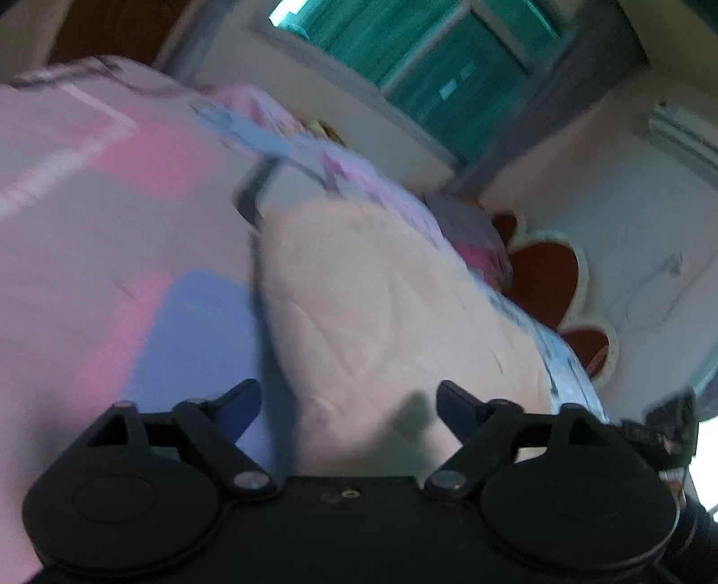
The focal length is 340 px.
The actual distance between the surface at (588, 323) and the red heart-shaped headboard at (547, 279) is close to 0.38 m.
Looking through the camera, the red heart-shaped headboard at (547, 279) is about 1.68 m away.
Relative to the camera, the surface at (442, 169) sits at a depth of 1.95 m.
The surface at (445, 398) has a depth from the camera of 0.13 m.
